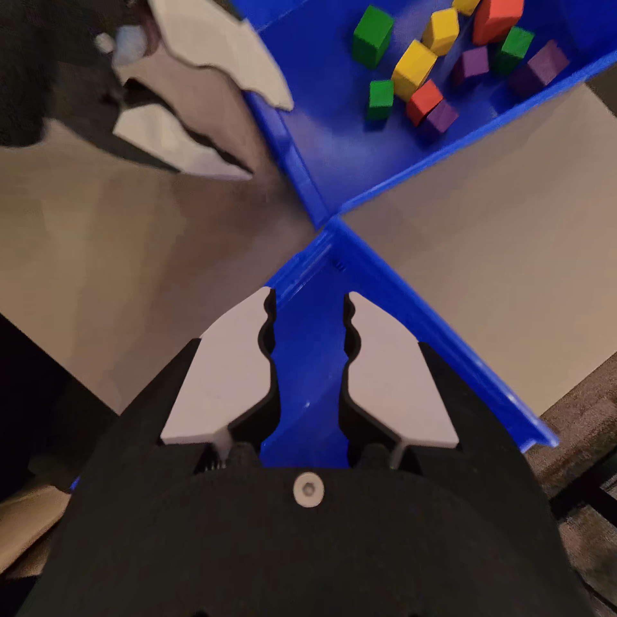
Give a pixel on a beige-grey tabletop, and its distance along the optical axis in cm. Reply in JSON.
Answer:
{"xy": [467, 207], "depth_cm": 25.3}

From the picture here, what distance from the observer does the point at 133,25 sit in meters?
0.129

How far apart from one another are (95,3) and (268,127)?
11.6 centimetres

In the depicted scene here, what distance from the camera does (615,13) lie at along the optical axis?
0.225 metres

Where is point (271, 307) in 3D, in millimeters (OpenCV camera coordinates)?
(-17, -1, 118)

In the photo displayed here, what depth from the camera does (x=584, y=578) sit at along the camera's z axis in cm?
119.2

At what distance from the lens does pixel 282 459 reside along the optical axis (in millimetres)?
294

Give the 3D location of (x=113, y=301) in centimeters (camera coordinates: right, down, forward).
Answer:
(-21.1, -0.8, 28.1)

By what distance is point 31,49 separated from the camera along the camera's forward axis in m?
0.068

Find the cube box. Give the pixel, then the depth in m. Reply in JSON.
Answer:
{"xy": [334, 157], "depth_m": 0.253}

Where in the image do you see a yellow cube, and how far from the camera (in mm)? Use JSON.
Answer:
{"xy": [414, 68], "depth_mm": 215}

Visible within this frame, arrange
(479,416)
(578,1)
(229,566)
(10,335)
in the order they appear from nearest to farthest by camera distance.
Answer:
(229,566) → (479,416) → (578,1) → (10,335)

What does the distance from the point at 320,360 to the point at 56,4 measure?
273 millimetres

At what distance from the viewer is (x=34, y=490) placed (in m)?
0.445

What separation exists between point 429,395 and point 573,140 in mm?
325

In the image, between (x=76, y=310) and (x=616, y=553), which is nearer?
(x=76, y=310)

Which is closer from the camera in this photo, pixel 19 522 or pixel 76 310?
pixel 76 310

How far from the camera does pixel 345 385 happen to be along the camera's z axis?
76 mm

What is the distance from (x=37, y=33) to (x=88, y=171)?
26.2 centimetres

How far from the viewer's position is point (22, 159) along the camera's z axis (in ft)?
0.877
